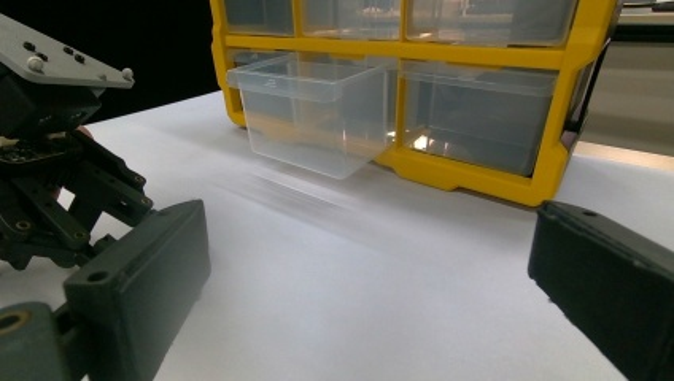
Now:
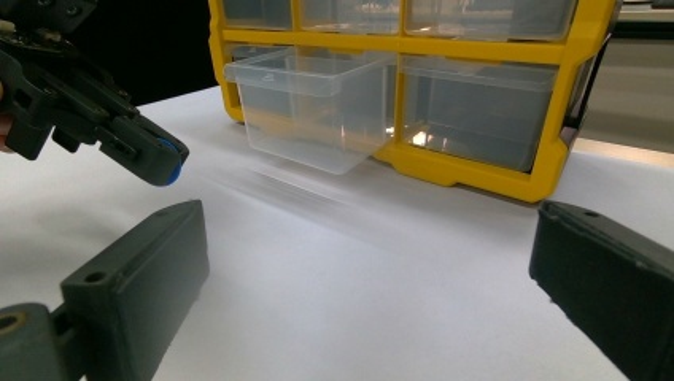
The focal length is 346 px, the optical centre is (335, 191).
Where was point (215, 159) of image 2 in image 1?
[217, 164]
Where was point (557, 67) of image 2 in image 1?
[557, 72]
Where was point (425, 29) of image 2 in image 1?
[425, 35]
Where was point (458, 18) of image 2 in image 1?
[459, 22]
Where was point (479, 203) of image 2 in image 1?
[480, 207]
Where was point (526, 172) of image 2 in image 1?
[528, 176]
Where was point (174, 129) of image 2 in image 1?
[175, 133]
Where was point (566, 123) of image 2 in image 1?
[567, 127]
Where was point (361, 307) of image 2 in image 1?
[363, 311]
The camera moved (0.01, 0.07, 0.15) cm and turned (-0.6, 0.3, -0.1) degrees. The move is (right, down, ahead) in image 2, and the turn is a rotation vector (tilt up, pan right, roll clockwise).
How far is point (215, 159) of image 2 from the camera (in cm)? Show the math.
In image 1: (217, 164)
Lens distortion: small
Corrected for the turn = (217, 164) rotated by (0.6, -0.3, 0.1) degrees = (215, 160)
Shift in y = 160 - 159 = 1 px, too small to triangulate
Depth by eye ≈ 37.1 cm
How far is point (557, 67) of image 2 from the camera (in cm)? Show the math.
In image 1: (557, 72)
Lens distortion: small
Corrected for the turn = (557, 72) rotated by (0.6, -0.3, 0.1) degrees = (555, 69)
Shift in x = 555 - 557 = -2 px, too small to triangulate
Depth by eye ≈ 22.1 cm
